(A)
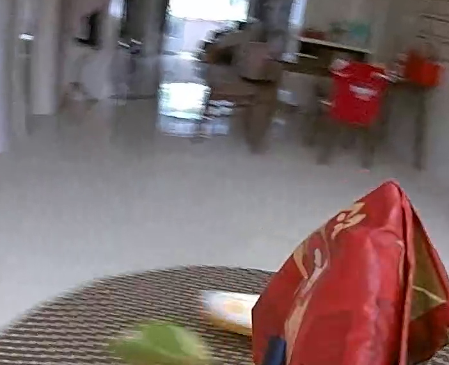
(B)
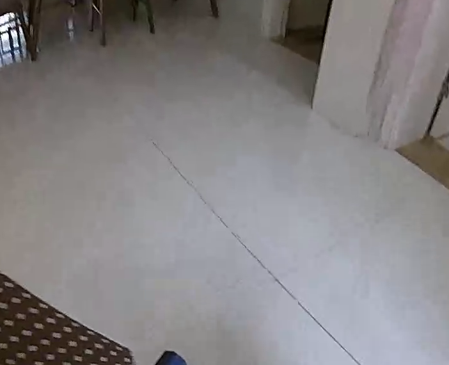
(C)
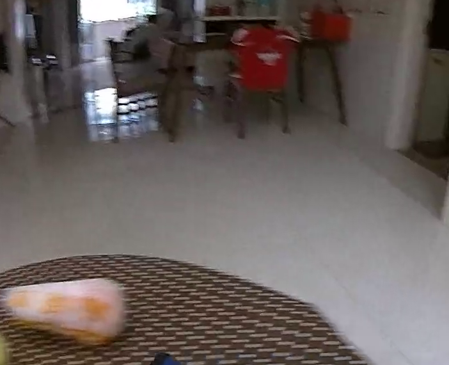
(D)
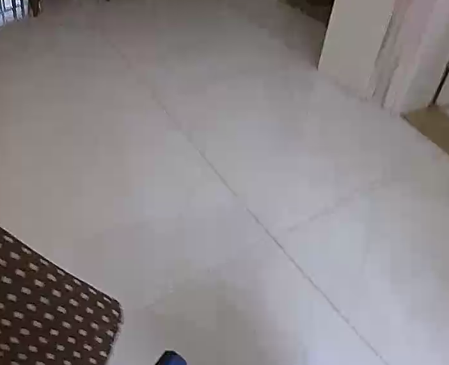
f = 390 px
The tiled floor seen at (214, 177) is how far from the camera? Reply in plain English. Maybe 1.19 m.
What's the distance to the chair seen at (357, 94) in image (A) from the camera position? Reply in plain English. I'd estimate 2.67 m.
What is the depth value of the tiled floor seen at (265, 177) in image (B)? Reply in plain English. About 1.37 m.
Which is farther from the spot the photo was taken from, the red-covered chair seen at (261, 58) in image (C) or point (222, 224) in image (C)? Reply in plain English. It's the red-covered chair seen at (261, 58) in image (C).
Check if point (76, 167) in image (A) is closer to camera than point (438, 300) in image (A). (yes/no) No
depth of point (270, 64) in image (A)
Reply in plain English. That's 3.16 m.
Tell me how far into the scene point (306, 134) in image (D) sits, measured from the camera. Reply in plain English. About 1.37 m.
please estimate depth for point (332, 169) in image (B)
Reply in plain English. 1.42 m from the camera.
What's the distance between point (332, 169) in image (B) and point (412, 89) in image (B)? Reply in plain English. About 0.46 m, straight-line.
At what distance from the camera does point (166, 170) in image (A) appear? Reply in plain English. Around 2.54 m.
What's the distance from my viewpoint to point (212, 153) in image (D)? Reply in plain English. Somewhere near 1.27 m.
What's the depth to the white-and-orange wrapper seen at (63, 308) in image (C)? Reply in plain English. Maybe 0.30 m.
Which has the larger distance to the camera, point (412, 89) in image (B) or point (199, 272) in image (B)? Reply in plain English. Point (412, 89) in image (B) is further.
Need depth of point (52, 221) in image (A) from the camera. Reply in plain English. 1.89 m from the camera.
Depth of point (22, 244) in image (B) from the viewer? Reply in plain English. The camera is 1.13 m from point (22, 244) in image (B).
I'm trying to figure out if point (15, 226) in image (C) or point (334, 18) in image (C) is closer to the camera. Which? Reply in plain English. Point (15, 226) in image (C), by the look of it.
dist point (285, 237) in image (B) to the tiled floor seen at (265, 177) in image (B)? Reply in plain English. Roughly 0.29 m in a straight line.
